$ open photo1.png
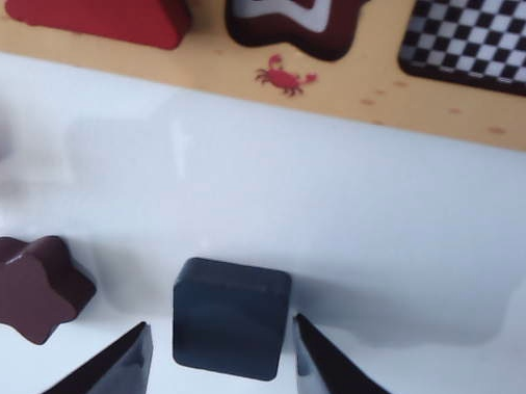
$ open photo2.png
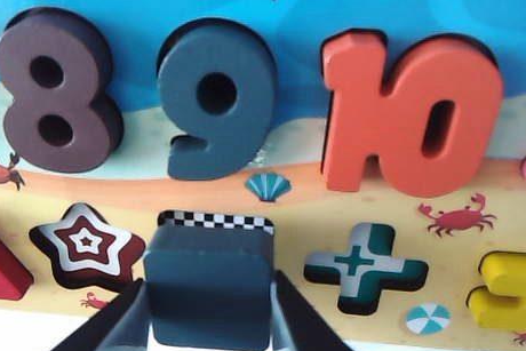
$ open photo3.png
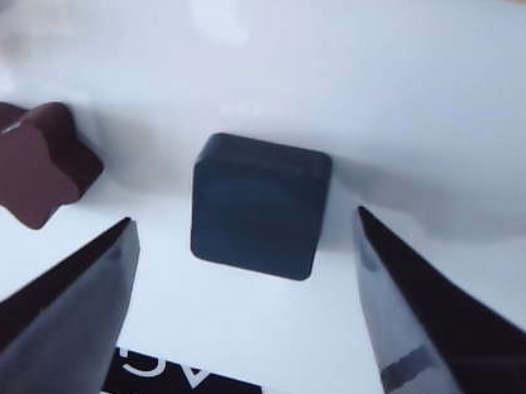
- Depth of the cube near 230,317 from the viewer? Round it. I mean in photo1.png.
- The range from the camera to the cube near 230,317 is 5 in.
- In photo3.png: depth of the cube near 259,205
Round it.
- The camera is separated from the cube near 259,205 by 5 in.
